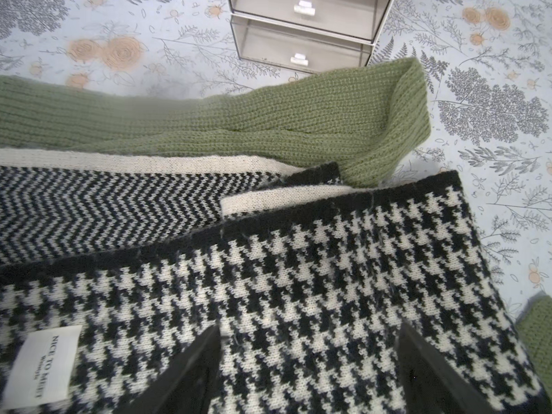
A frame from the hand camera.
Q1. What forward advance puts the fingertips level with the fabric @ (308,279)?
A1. around 3.5 in

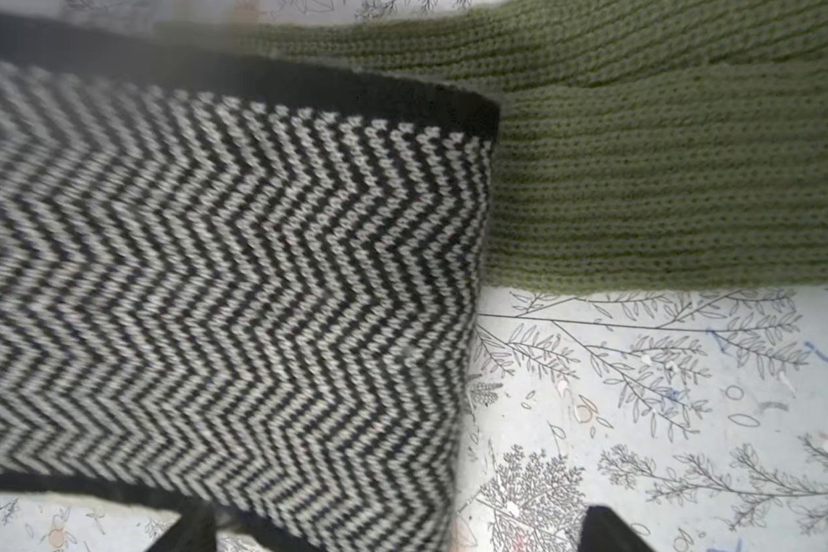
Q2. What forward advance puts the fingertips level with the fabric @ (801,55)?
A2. around 5.4 in

